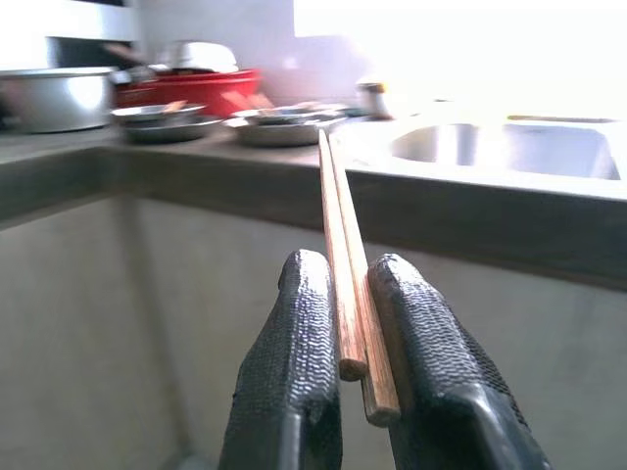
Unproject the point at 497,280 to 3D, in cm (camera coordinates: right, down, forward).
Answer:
(19.5, 5.3, 42.3)

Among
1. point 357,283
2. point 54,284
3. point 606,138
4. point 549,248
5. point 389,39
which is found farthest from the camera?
point 389,39

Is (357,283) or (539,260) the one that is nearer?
(357,283)

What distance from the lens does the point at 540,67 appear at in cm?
79.2

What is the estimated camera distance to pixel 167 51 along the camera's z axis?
0.922m

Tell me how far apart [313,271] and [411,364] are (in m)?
0.030

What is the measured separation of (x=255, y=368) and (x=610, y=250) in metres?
0.394

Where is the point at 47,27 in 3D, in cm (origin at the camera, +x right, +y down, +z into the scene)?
(-69.1, -52.6, 103.4)

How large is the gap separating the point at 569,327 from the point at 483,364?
421 millimetres

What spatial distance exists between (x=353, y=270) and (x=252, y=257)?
507 millimetres

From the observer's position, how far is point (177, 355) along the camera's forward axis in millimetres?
828

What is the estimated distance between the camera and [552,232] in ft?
1.206

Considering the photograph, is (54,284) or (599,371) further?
(54,284)

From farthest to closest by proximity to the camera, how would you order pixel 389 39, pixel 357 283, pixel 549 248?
pixel 389 39 → pixel 549 248 → pixel 357 283

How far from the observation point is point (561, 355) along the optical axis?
0.419 metres

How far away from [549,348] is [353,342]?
1.427ft

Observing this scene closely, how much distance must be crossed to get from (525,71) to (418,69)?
0.714 feet

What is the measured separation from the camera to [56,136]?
789 mm

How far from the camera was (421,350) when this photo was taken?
0.064 meters

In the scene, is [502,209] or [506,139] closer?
[502,209]

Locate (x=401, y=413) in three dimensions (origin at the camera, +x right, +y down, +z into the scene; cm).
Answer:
(1.4, 3.0, 6.5)

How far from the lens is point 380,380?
0.070 meters

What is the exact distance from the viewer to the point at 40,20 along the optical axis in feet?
3.341
